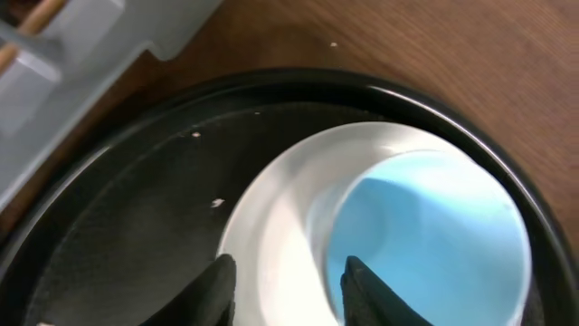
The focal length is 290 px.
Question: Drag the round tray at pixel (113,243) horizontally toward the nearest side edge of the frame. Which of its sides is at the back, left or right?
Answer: Right.

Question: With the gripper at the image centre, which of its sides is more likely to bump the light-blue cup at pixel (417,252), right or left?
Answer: Right.

